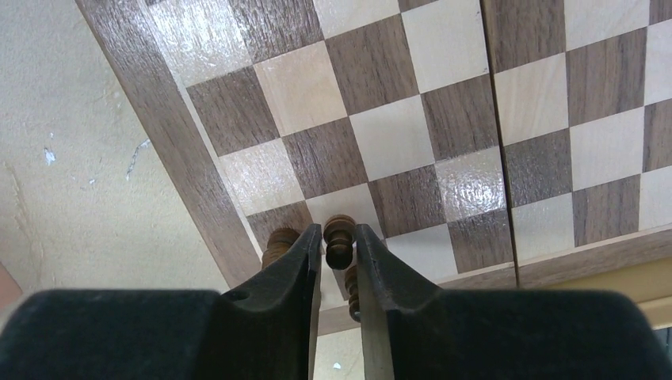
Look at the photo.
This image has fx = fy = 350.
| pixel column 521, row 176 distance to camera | 15.1 centimeters. |
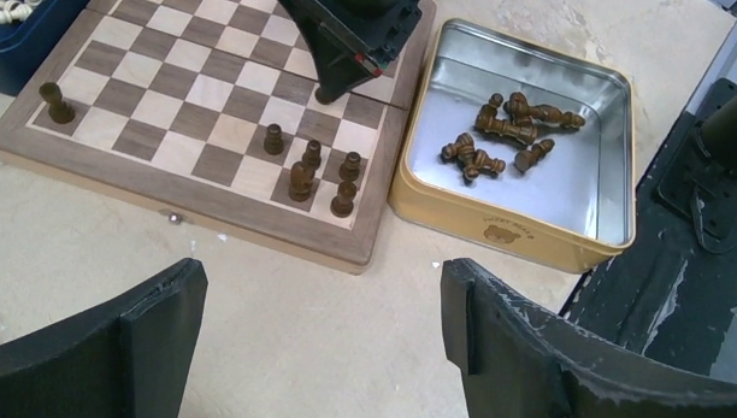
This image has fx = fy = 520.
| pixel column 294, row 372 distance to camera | 35.6 centimeters. |
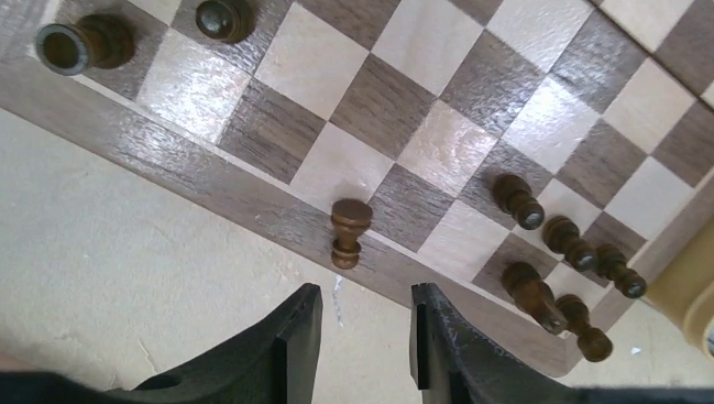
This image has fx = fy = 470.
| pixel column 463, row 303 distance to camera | 21.5 centimeters. |
